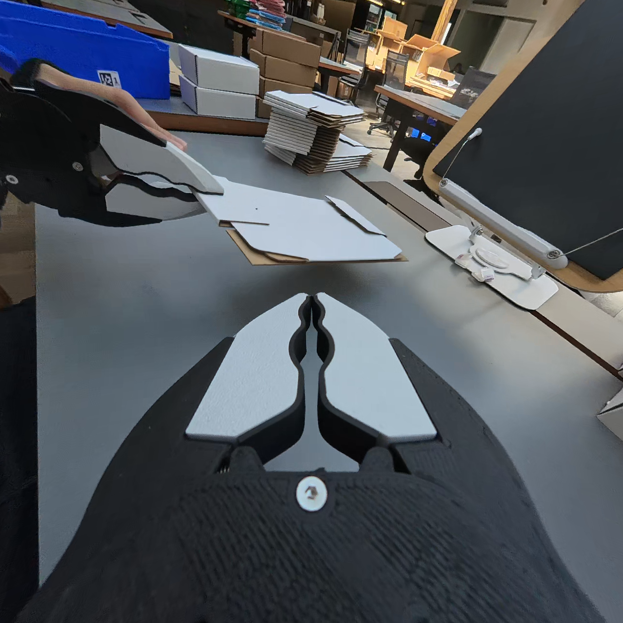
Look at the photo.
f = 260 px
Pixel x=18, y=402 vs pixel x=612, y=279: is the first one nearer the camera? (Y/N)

Y

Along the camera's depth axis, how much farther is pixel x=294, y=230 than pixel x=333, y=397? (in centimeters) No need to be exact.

19 centimetres behind.

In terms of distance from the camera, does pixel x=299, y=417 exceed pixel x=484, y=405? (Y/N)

N

